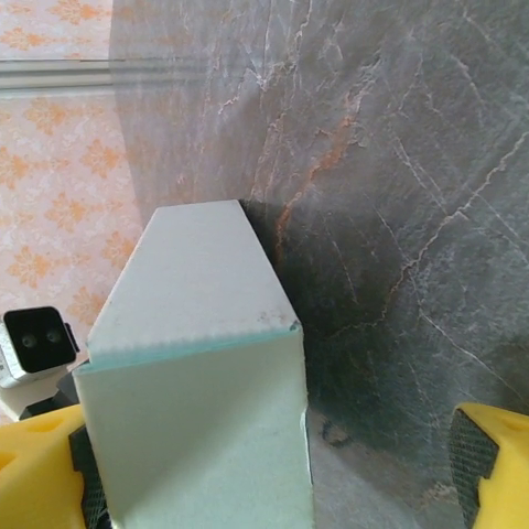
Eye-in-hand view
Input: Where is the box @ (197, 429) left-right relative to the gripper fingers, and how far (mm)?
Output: 16 millimetres to the left.
